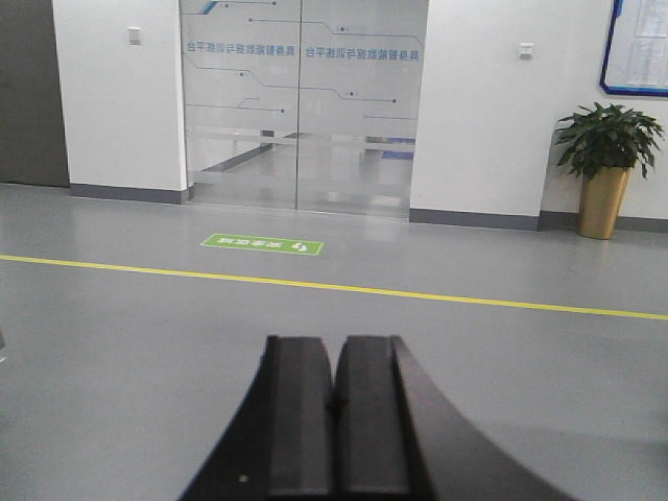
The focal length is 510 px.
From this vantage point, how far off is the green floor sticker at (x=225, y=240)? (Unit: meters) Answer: 3.336 meters
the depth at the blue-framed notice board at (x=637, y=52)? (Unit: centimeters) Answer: 366.3 centimeters
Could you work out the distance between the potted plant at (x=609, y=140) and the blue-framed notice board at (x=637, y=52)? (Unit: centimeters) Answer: 76.4 centimeters
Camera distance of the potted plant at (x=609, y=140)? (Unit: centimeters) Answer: 345.0 centimeters
